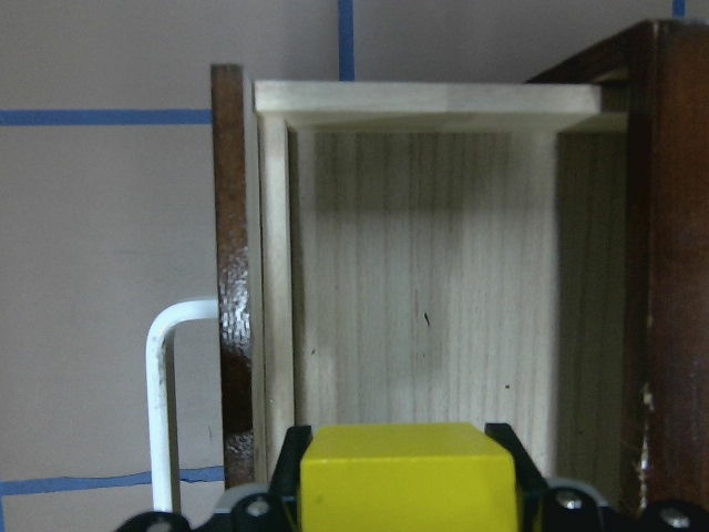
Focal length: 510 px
Estimate the real-world distance between the surface at x=260, y=111 and the surface at x=361, y=193. I need it in centimetres. Format: JSON
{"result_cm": 6.4}
Quick one: depth of the surface at x=641, y=23 in centimetres? Format: JSON
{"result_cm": 15.2}
how far the surface at x=43, y=441 from the surface at x=134, y=176
I need it in centimetres. Format: JSON
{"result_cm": 18.6}
How much farther off is the surface at x=165, y=29 than the surface at x=361, y=193 in centimetres? Format: JSON
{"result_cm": 10.3}
